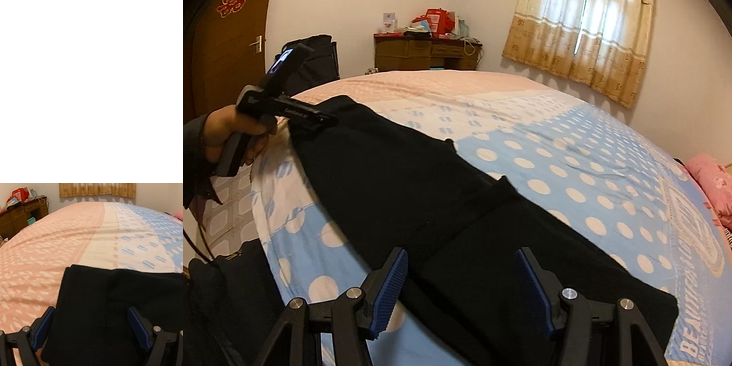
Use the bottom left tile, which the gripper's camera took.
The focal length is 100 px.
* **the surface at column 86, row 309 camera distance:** 10.2 centimetres.
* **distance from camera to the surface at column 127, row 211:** 62.0 centimetres.
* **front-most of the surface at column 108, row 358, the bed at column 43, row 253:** The surface at column 108, row 358.
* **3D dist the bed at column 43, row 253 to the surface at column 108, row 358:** 22.4 centimetres.
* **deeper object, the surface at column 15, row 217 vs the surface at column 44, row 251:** The surface at column 15, row 217.
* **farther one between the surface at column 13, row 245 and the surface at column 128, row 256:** The surface at column 13, row 245.
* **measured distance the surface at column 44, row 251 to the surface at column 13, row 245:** 15.3 centimetres.
